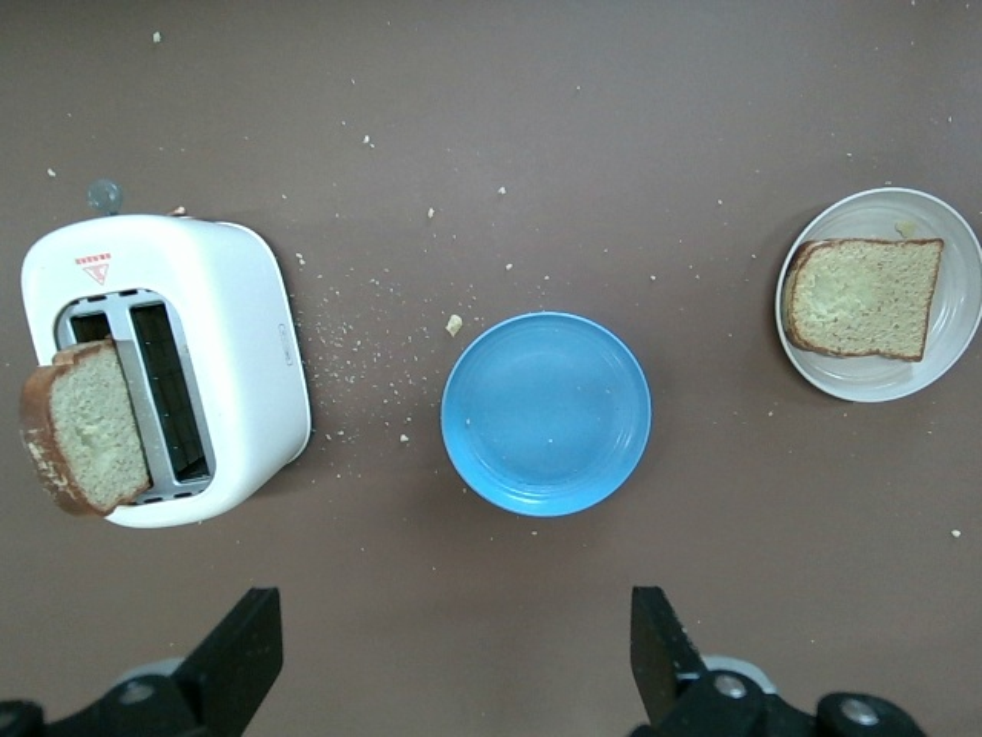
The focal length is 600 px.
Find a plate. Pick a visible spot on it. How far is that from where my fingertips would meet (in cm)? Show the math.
Where the fingertips would meet: pixel (458, 599), depth ~ 16.4 cm
Plate: pixel (952, 315), depth ~ 56.3 cm
Forward = object depth - fingertip depth = 56.3 - 16.4 = 39.9 cm
Right of the fingertips ~ 44.6 cm
Down from the fingertips ~ -11.9 cm
Total distance = sqrt(forward**2 + right**2 + down**2) = sqrt(39.9**2 + 44.6**2 + (-11.9)**2) = 61.0 cm
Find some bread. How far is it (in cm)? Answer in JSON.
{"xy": [863, 297], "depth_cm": 54.7}
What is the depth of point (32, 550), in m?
0.597
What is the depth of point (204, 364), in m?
0.408
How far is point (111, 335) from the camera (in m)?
0.411
